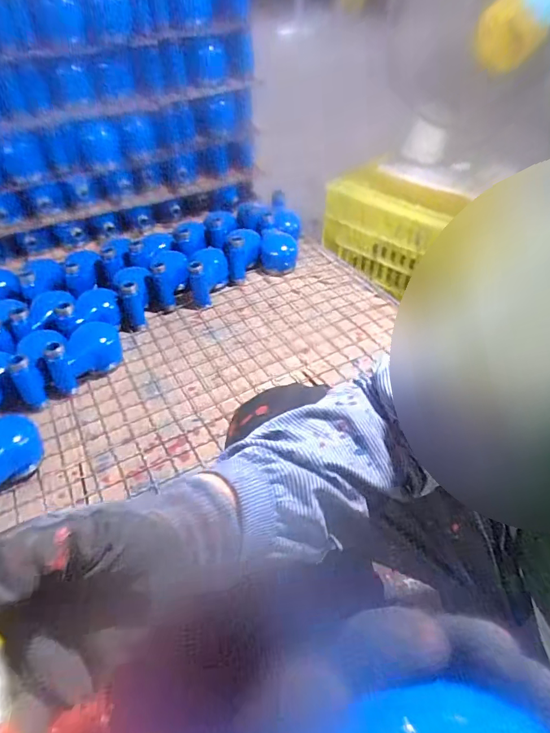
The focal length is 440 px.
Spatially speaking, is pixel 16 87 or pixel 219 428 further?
pixel 16 87

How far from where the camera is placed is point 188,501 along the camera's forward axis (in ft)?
0.81

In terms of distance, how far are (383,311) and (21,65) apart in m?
0.77

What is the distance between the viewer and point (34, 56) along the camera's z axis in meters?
0.75

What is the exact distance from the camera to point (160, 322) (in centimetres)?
87.3

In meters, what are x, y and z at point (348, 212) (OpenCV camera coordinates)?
(0.173, -0.361, 1.029)

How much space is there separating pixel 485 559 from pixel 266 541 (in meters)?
0.24

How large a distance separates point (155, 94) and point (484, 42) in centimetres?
61.7

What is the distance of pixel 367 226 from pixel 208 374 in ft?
1.80

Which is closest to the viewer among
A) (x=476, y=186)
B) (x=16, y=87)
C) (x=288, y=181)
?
(x=16, y=87)

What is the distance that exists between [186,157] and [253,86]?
8.44 inches

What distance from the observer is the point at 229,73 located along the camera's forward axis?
100.1cm

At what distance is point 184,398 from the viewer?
2.447 feet

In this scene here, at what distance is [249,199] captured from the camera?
1.16 meters

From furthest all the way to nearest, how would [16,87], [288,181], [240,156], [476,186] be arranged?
[288,181] → [240,156] → [476,186] → [16,87]

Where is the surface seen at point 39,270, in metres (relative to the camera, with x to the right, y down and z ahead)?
(-0.442, -0.181, 0.823)

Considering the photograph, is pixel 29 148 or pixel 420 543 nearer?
pixel 420 543

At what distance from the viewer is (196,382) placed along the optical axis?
77.0cm

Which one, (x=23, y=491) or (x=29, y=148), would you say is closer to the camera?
(x=23, y=491)

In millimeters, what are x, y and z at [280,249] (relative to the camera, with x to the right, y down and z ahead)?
(13, -253, 952)

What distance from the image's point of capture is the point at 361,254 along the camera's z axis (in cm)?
110.0

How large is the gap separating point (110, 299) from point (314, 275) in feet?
1.39

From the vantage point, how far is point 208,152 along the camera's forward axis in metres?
1.01
